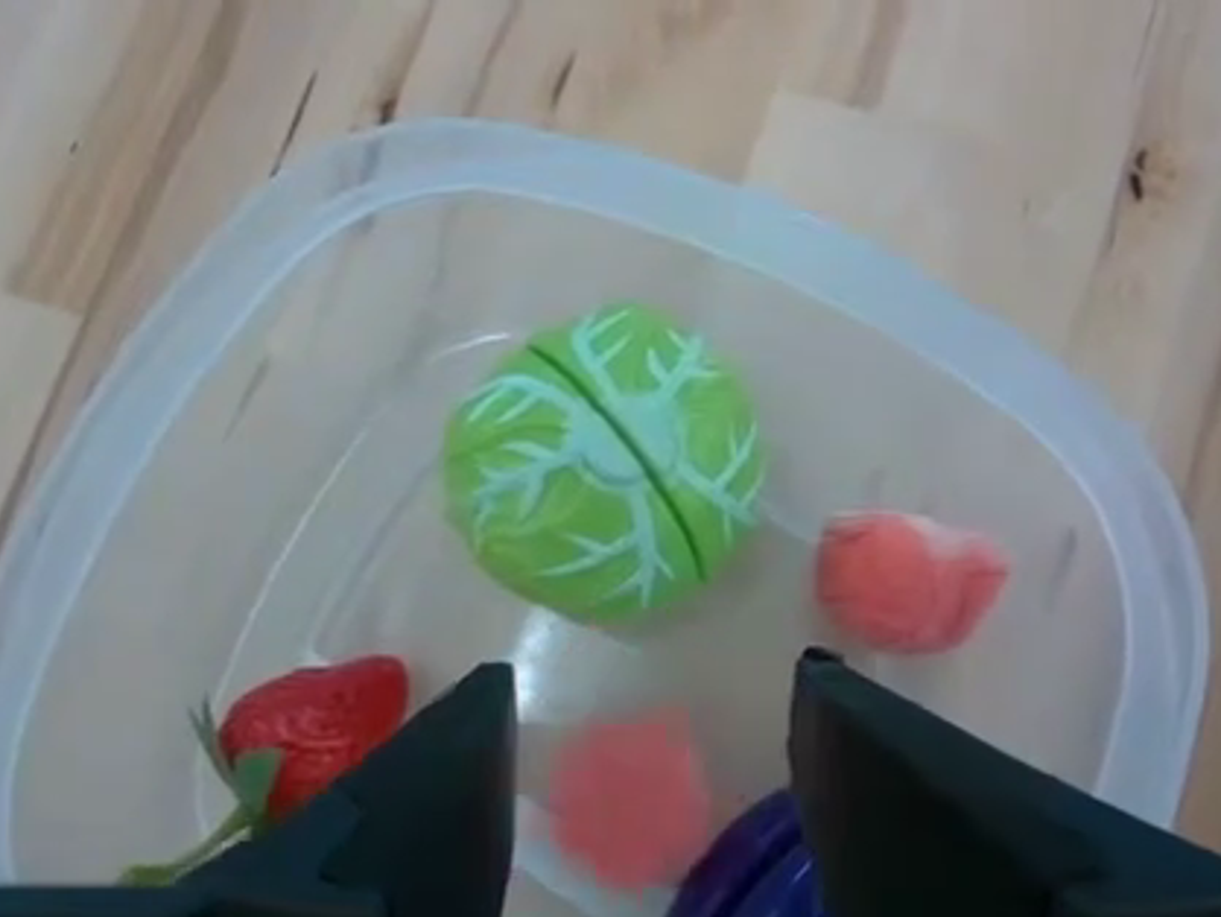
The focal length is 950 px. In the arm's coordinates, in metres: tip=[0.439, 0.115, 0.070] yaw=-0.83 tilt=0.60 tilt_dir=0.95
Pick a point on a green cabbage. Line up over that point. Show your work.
Green cabbage: pixel (606, 471)
Spot straight below the gripper: (666, 724)
Offset right in the image ~ -0.006 m
Offset up in the image ~ 0.034 m
Image right, in the arm's axes = (cos(yaw), sin(yaw)) = (cos(-0.83), sin(-0.83)) = (0.675, -0.738)
Image up, in the arm's axes = (-sin(yaw), cos(yaw)) = (0.738, 0.675)
Move = offset right * image right + offset up * image up = -0.006 * (0.675, -0.738) + 0.034 * (0.738, 0.675) = (0.021, 0.027) m
Goal = tip + move = (0.439, 0.115) + (0.021, 0.027) = (0.460, 0.142) m
Distance to move = sqrt(0.021**2 + 0.027**2) = 0.034 m
Lined up before the move (within 0.02 m)? 0.034 >= 0.02, so no
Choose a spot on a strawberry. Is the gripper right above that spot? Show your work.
Strawberry: pixel (311, 719)
Spot straight below the gripper: (666, 724)
Offset right in the image ~ -0.057 m
Offset up in the image ~ 0.000 m
Image right, in the arm's axes = (cos(yaw), sin(yaw)) = (cos(-0.83), sin(-0.83)) = (0.675, -0.738)
Image up, in the arm's axes = (-sin(yaw), cos(yaw)) = (0.738, 0.675)
Move = offset right * image right + offset up * image up = -0.057 * (0.675, -0.738) + 0.000 * (0.738, 0.675) = (-0.038, 0.042) m
Goal = tip + move = (0.439, 0.115) + (-0.038, 0.042) = (0.401, 0.157) m
Distance to move = sqrt((-0.038)**2 + 0.042**2) = 0.057 m
Lined up (within 0.02 m)? 0.057 >= 0.02, so no
